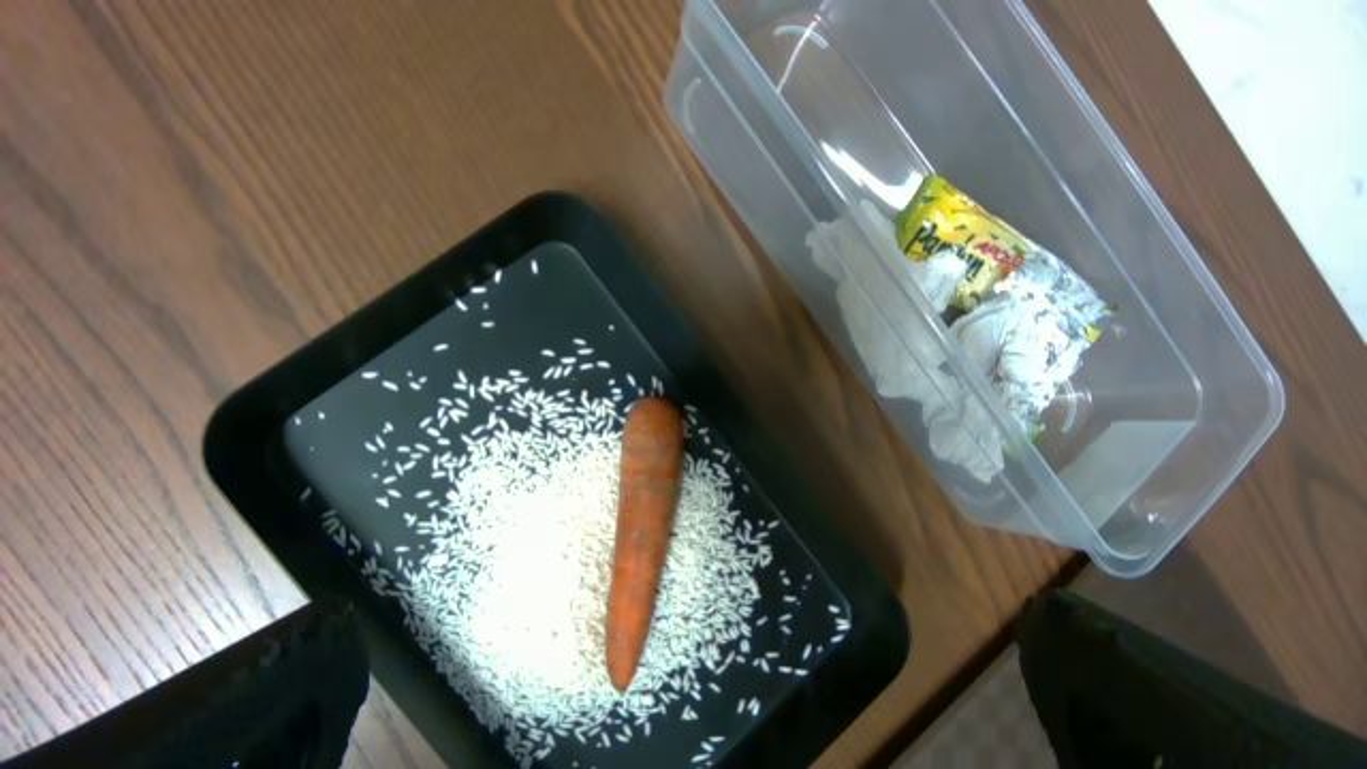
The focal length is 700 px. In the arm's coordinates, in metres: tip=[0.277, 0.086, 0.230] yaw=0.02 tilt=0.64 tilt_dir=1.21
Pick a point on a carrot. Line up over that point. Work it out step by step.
Carrot: at (652, 436)
Spot straight below the gripper: (550, 521)
Error right in the picture ~ 0.043 m
Error up in the picture ~ 0.038 m
Picture right, in the arm's axes = (cos(yaw), sin(yaw)) = (cos(0.02), sin(0.02)) = (1.000, 0.020)
Picture up, in the arm's axes = (-sin(yaw), cos(yaw)) = (-0.020, 1.000)
Move = error right * picture right + error up * picture up = 0.043 * (1.000, 0.020) + 0.038 * (-0.020, 1.000) = (0.042, 0.039) m
Goal = tip + move = (0.277, 0.086) + (0.042, 0.039) = (0.319, 0.125) m
Length of the move = sqrt(0.042**2 + 0.039**2) = 0.057 m
Already lined up (within 0.02 m)? 0.057 >= 0.02, so no
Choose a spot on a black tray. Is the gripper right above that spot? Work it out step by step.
Black tray: at (268, 466)
Spot straight below the gripper: (550, 521)
Error right in the picture ~ -0.119 m
Error up in the picture ~ 0.023 m
Picture right, in the arm's axes = (cos(yaw), sin(yaw)) = (cos(0.02), sin(0.02)) = (1.000, 0.020)
Picture up, in the arm's axes = (-sin(yaw), cos(yaw)) = (-0.020, 1.000)
Move = error right * picture right + error up * picture up = -0.119 * (1.000, 0.020) + 0.023 * (-0.020, 1.000) = (-0.119, 0.021) m
Goal = tip + move = (0.277, 0.086) + (-0.119, 0.021) = (0.158, 0.107) m
Length of the move = sqrt((-0.119)**2 + 0.021**2) = 0.121 m
Lined up (within 0.02 m)? 0.121 >= 0.02, so no
